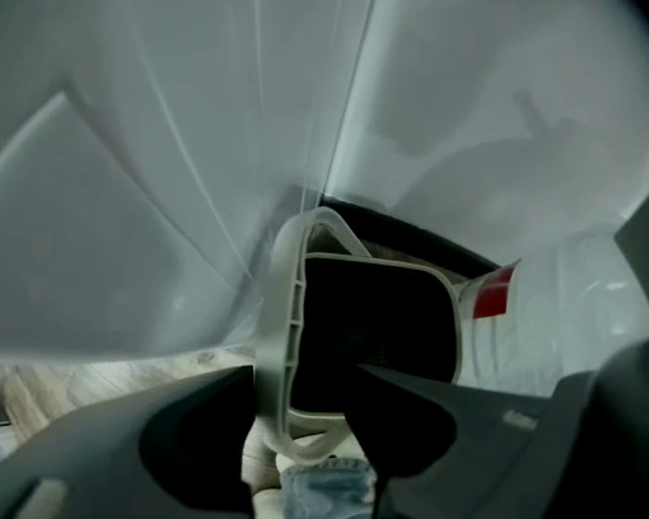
Q1. Give me the depth of the spot at pixel (348,185).
A1. 32.9 cm.

Q2. Give me the depth of the spot at pixel (372,246).
A2. 44.2 cm.

Q3. Give me the depth of the spot at pixel (355,173).
A3. 30.3 cm.

